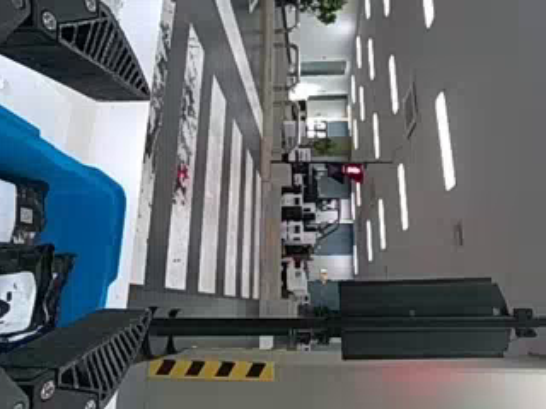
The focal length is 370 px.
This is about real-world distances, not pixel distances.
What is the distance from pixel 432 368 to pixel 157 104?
242.7 cm

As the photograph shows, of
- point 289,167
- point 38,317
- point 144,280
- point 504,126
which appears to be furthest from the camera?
point 289,167

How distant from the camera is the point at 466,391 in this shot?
204.5cm

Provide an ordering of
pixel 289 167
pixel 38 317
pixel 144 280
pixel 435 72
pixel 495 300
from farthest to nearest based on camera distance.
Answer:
pixel 289 167, pixel 435 72, pixel 144 280, pixel 495 300, pixel 38 317

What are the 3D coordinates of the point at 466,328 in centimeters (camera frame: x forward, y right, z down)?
(149.8, 80.1, 51.2)

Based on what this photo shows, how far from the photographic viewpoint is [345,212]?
929.8cm

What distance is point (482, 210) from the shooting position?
11.976 ft

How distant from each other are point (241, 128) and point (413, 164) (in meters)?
2.926

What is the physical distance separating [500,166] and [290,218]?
6.232m

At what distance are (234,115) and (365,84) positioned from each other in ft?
12.936

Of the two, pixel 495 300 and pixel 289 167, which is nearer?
pixel 495 300

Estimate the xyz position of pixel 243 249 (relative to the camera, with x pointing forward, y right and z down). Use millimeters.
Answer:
(5269, -416, 639)

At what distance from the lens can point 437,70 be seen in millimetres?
4865

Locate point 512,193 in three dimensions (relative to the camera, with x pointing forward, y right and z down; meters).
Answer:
(3.063, 2.040, -0.095)

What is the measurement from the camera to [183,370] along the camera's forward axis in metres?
2.315

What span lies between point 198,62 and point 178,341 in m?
2.436

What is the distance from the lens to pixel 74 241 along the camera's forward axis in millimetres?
457

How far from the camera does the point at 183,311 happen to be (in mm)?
2989

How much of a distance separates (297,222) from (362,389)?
7.110 m

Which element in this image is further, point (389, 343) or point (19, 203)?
point (389, 343)

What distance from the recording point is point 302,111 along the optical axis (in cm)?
843.4

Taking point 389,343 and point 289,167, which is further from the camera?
point 289,167

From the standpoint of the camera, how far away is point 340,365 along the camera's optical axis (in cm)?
219.8
